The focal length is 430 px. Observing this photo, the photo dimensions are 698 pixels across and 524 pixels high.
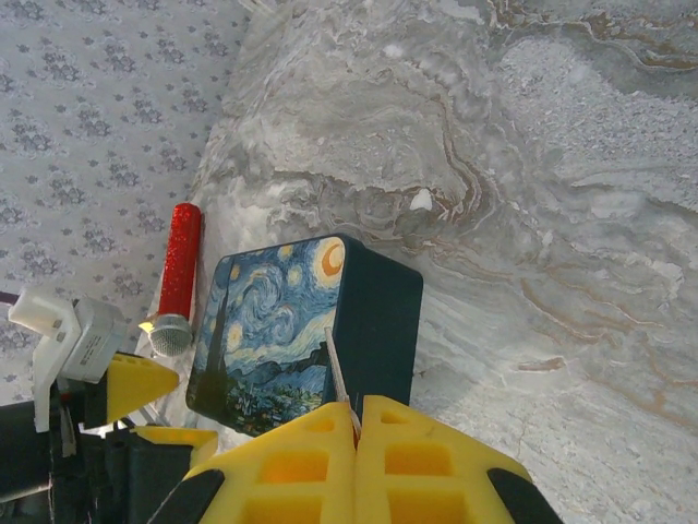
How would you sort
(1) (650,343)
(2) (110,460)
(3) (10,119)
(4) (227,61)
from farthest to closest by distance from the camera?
1. (4) (227,61)
2. (3) (10,119)
3. (2) (110,460)
4. (1) (650,343)

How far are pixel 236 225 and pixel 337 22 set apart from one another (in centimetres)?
27.9

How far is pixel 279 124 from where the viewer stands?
0.55 metres

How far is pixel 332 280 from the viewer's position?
0.25m

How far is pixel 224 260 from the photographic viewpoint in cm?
36.6

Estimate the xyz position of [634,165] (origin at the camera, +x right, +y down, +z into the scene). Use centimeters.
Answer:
(14.8, -5.1, 21.9)

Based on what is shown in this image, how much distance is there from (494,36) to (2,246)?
0.69 meters

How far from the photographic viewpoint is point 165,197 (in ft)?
2.45

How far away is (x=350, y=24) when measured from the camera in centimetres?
48.5

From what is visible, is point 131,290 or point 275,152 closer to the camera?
point 275,152

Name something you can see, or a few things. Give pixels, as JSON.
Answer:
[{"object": "thin grey key", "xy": [336, 368]}]

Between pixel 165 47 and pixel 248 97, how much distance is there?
21.1 centimetres

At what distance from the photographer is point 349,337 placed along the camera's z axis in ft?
0.80

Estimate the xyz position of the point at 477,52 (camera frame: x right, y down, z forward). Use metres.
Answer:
(0.098, -0.161, 0.325)

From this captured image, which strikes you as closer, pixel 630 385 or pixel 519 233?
pixel 630 385

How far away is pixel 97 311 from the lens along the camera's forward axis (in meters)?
0.26

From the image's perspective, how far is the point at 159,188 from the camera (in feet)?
2.43

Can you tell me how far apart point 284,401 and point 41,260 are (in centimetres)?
58.5
